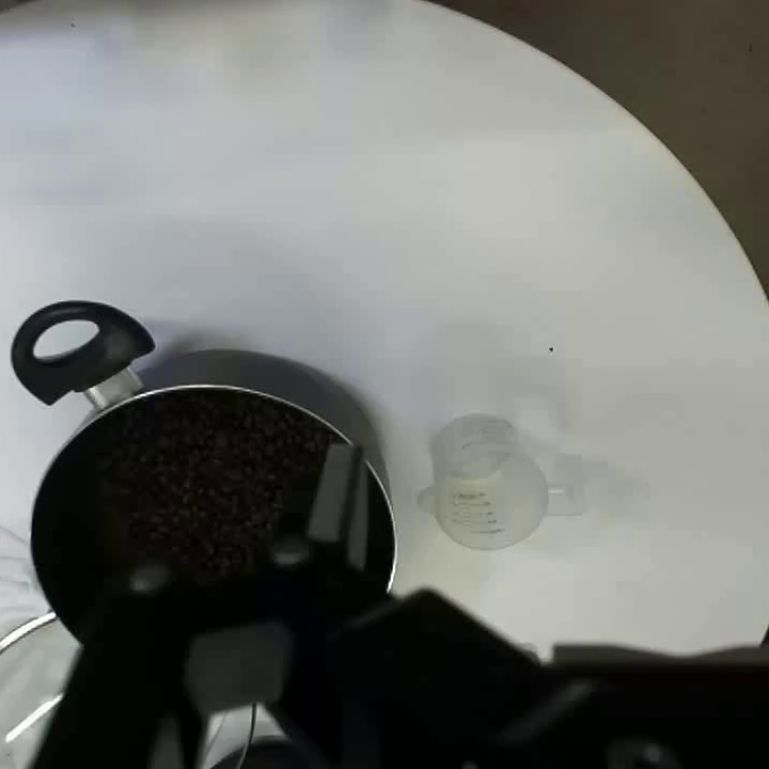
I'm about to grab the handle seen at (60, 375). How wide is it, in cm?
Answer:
5.2 cm
